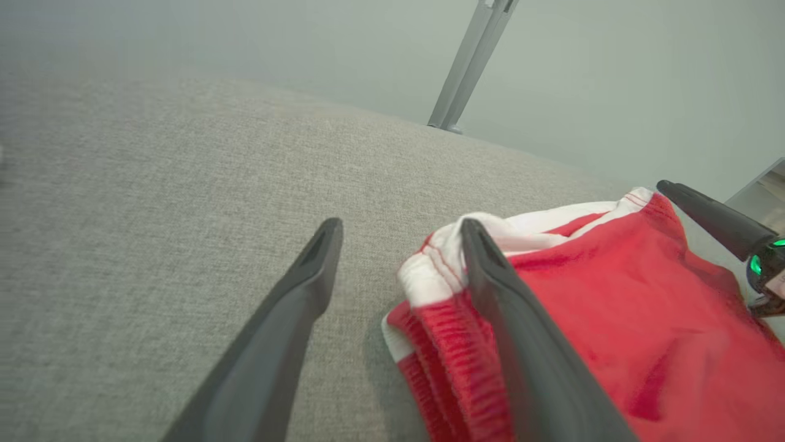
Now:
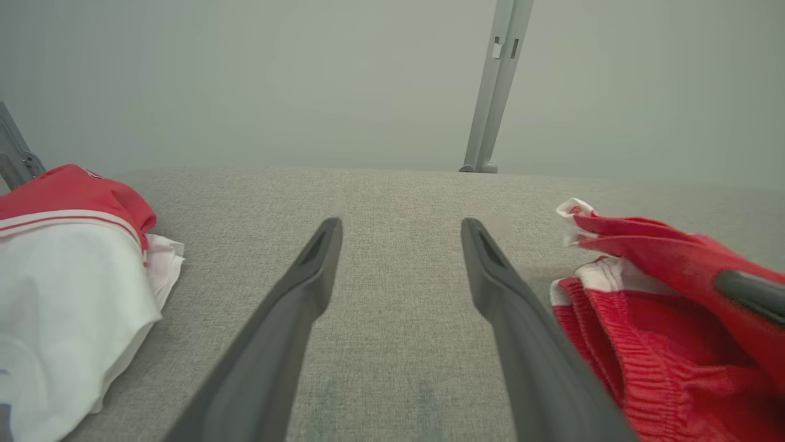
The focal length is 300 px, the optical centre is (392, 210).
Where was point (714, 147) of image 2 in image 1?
[660, 155]
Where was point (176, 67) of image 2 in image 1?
out of view
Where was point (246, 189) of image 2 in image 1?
[138, 85]
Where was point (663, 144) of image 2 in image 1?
[619, 142]
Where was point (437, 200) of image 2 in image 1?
[404, 152]
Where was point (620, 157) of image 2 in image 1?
[578, 147]
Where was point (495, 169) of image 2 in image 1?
[461, 132]
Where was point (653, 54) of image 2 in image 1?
[640, 47]
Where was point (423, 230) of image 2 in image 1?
[383, 186]
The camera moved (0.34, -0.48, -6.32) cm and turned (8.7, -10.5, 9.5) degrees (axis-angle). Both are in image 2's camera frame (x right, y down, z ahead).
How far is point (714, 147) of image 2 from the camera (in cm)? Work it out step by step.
Same point in image 1: (660, 155)
Lens distortion: too large to triangulate
Depth by eye ≈ 69.6 cm
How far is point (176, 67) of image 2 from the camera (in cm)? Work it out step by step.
Same point in image 1: out of view, so can't triangulate
Depth by eye ≈ 54.3 cm
